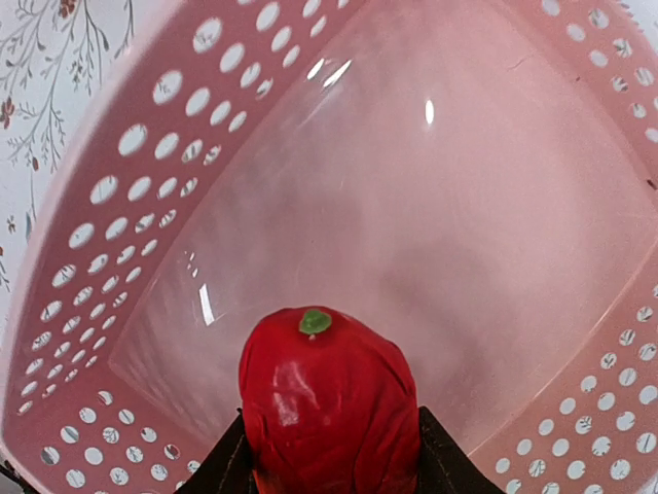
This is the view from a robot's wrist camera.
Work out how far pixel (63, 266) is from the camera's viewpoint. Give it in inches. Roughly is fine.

Approximately 3 in

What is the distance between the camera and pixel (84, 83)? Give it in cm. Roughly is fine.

Approximately 14 cm

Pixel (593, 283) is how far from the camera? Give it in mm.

Approximately 140 mm

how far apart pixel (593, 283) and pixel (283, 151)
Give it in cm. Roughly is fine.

Approximately 16 cm

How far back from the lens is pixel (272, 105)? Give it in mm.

Approximately 131 mm

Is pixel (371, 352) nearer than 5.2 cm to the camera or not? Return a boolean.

False

